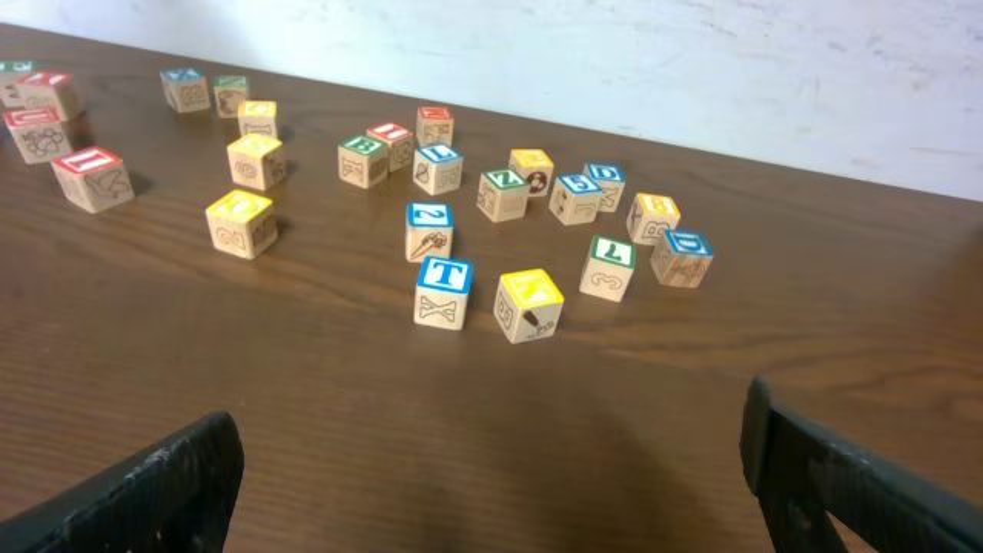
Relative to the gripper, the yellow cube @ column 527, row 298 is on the right.
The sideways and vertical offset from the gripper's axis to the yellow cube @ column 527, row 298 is 0.022 meters to the right and 0.060 meters down.
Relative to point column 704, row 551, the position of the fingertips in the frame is higher.
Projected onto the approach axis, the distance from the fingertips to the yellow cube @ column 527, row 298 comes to 0.181 meters.
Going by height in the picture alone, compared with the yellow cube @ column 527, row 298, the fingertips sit lower.
